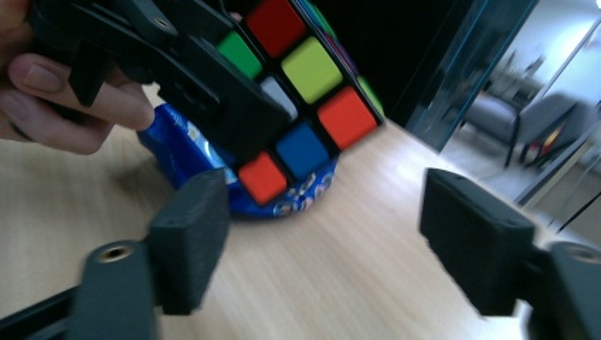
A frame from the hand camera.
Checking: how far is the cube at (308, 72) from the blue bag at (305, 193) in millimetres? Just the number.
145

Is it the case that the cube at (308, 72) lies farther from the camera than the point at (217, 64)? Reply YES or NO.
YES.

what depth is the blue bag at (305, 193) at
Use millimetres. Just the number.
267

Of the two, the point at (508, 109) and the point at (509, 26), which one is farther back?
point at (508, 109)

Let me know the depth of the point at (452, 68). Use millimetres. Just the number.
1604

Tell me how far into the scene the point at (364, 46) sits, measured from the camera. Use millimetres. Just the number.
1447

